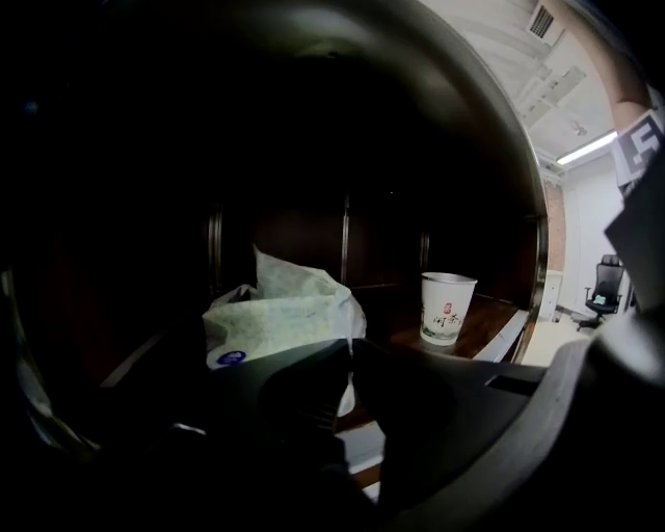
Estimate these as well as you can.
1. Quick check: how far is the surface at (455, 338) from the surface at (445, 307)? Round it.
Estimated: 5 cm.
2. How far is the paper cup at (447, 309) from where the picture was taken? Round it.
15 cm, roughly.
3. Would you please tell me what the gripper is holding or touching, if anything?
The gripper's jaws appear to be touching or pinching the edge of the pale green-and-white packet.
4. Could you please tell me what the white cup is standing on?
A dark brown shelf
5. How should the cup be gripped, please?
Grip it gently around its sides and keep it upright, so that it isn't crushed or tipped.
